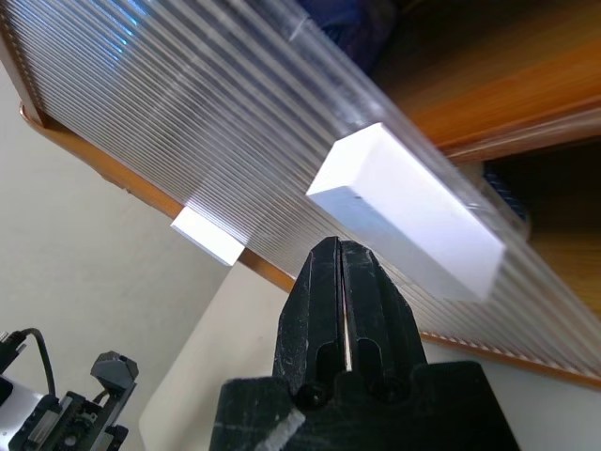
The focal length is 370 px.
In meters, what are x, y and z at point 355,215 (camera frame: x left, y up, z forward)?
(-0.016, 0.002, 0.098)

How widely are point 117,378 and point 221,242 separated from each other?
14.3 cm

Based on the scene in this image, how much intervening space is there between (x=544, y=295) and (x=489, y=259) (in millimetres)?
43

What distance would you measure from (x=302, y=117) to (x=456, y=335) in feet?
0.540

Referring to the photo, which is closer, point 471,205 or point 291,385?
point 291,385

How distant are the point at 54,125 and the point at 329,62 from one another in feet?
0.866

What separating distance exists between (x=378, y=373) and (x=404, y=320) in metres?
0.014

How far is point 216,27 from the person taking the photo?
11.6cm

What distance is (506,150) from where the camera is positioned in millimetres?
109

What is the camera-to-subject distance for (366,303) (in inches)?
3.03

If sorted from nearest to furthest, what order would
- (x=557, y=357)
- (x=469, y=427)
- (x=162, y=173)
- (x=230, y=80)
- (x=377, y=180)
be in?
(x=469, y=427) → (x=377, y=180) → (x=230, y=80) → (x=557, y=357) → (x=162, y=173)

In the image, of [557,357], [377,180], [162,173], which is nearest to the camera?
[377,180]

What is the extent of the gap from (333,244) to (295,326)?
1.37 inches

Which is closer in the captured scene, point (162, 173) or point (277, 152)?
point (277, 152)

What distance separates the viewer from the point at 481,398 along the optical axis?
5.7 cm

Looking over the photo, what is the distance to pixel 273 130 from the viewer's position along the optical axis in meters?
0.141

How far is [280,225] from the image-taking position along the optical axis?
8.97 inches

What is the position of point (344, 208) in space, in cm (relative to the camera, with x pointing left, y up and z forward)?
(-1.3, 0.4, 10.0)

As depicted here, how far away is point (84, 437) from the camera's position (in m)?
0.262

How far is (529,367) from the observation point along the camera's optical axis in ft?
0.647

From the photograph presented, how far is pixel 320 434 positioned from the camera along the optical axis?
0.172 feet

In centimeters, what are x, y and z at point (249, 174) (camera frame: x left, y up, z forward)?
(2.3, 2.5, 18.5)

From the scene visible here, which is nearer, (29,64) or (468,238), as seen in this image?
(468,238)
